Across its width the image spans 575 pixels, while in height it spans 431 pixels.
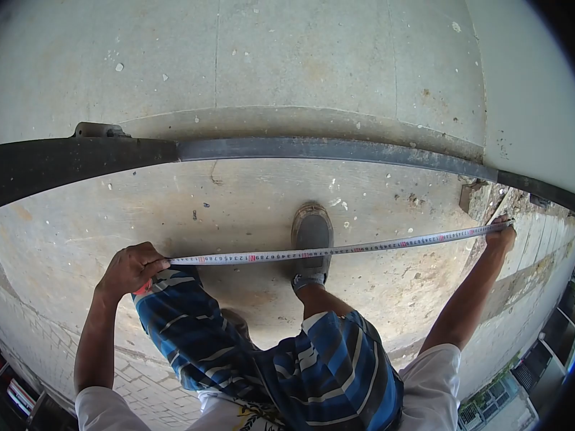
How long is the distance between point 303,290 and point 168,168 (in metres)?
0.414

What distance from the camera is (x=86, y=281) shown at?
56.3 centimetres

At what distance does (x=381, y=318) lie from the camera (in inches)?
29.46

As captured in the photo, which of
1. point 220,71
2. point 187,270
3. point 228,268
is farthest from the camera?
point 228,268

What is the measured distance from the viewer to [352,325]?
25.1cm

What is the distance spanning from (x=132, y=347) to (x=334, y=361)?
1178mm

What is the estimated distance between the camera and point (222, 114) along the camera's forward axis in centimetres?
40.1

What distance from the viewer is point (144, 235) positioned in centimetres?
50.3

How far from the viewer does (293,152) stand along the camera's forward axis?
360mm

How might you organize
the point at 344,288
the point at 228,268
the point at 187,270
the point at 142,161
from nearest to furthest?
the point at 142,161 < the point at 187,270 < the point at 228,268 < the point at 344,288

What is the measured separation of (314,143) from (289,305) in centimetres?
51.0

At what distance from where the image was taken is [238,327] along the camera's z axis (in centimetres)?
63.6

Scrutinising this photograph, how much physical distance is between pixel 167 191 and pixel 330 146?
0.371 metres

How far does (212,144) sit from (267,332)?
660 millimetres

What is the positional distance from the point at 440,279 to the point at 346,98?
746 millimetres

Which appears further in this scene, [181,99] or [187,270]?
[187,270]

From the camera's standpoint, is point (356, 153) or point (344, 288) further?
point (344, 288)

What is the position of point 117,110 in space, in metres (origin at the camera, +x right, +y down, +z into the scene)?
(-0.384, -0.251, 0.353)

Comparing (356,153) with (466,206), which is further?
(466,206)

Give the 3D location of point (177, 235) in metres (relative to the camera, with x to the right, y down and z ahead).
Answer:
(-0.278, 0.051, 0.513)

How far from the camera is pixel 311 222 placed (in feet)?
1.562

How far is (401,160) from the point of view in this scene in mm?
380

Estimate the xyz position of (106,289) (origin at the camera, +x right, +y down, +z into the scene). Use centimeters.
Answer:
(-30.5, 12.6, 26.5)
